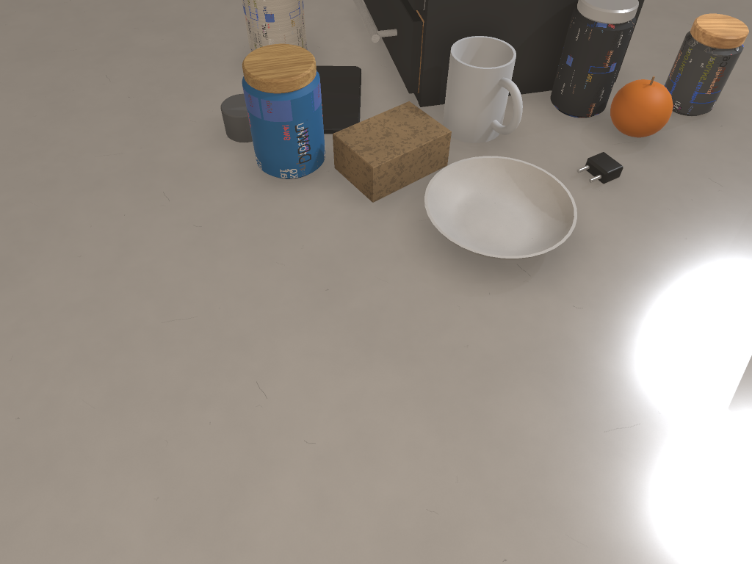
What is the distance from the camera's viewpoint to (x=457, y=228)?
0.594 metres

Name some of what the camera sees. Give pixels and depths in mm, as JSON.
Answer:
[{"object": "mug", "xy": [480, 89], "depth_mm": 641}]

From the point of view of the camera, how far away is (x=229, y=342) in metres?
0.507

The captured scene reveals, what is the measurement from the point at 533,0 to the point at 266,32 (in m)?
0.334

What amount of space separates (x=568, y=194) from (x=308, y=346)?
0.996ft

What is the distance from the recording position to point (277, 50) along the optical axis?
0.592 meters

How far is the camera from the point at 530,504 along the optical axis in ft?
1.374

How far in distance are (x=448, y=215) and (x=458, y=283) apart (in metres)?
0.085

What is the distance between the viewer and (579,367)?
494 millimetres

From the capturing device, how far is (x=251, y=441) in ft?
1.470

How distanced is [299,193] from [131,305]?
0.684 feet

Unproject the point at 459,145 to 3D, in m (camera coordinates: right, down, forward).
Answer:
(0.099, -0.161, 0.692)

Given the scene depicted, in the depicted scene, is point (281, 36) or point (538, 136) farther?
point (281, 36)

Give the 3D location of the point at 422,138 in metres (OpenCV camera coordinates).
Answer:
(0.050, -0.153, 0.621)

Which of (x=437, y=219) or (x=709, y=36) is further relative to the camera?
(x=709, y=36)

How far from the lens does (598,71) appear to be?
676mm

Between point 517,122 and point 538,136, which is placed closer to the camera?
point 517,122

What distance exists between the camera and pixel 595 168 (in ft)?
2.121
